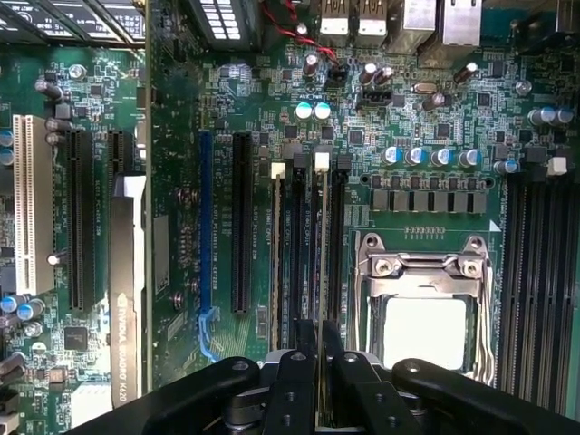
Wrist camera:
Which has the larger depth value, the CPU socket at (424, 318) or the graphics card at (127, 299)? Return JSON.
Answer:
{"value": "CPU socket"}
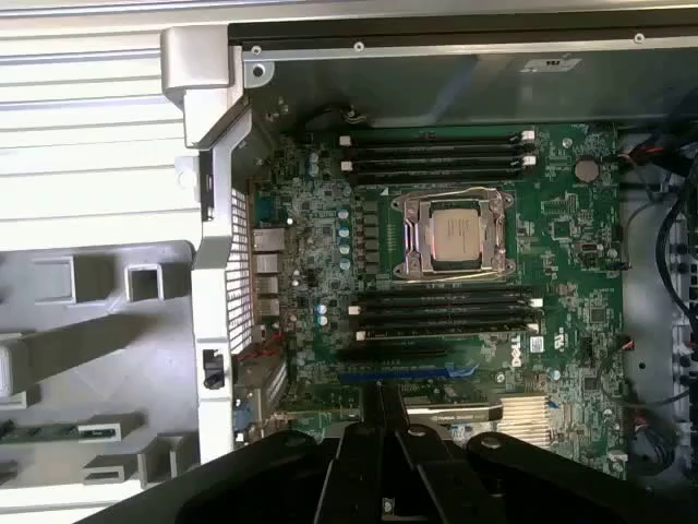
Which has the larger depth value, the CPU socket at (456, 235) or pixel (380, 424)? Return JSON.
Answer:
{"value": "CPU socket at (456, 235)"}
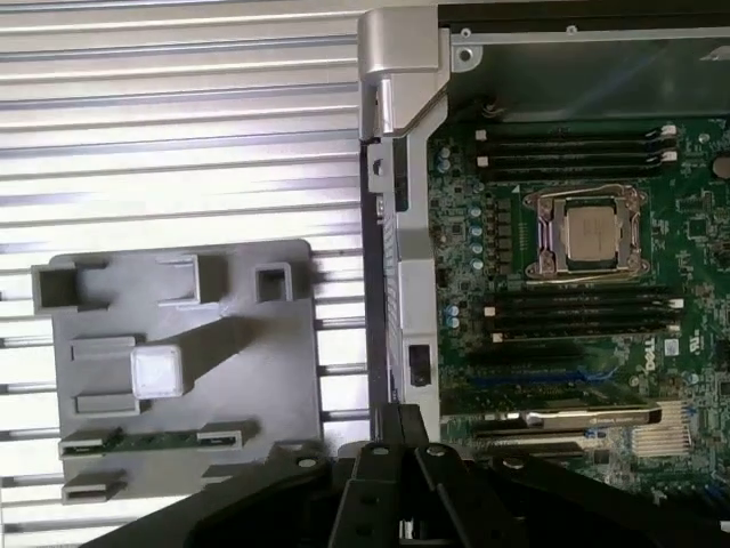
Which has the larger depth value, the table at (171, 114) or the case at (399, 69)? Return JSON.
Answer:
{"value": "table"}
